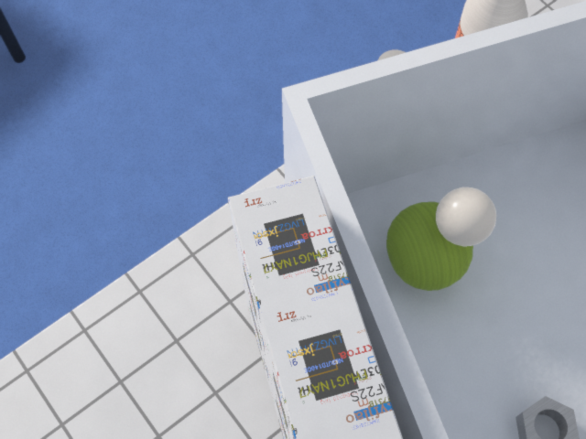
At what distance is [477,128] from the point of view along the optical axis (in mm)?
654

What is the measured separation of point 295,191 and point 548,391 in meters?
0.29

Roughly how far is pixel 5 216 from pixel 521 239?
125.0 centimetres

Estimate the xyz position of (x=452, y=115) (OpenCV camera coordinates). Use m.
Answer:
(0.126, -0.082, 0.619)

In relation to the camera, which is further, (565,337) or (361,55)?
(361,55)

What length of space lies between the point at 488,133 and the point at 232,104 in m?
1.13

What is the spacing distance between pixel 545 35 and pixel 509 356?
24.9 centimetres

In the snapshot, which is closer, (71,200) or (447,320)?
(447,320)

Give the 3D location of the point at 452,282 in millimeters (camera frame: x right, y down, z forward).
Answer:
(124, 49, 607)

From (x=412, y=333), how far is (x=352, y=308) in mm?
213

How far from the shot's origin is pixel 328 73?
1.78 meters

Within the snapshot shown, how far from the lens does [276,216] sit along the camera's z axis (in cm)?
45.4

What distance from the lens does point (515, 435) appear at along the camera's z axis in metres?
0.59

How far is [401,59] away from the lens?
1.770 feet

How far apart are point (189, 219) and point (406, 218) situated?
3.490 ft

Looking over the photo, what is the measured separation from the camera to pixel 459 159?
697 millimetres

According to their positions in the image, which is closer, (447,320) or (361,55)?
(447,320)

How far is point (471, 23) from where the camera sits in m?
0.62

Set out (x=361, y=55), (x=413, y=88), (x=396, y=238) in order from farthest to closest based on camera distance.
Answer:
(x=361, y=55), (x=396, y=238), (x=413, y=88)

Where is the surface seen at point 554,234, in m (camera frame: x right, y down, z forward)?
(0.222, 0.013, 0.665)

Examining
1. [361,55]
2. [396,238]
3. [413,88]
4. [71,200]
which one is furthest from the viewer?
[361,55]

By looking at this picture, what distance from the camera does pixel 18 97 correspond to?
1755 millimetres

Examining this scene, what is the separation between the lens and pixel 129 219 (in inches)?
63.98
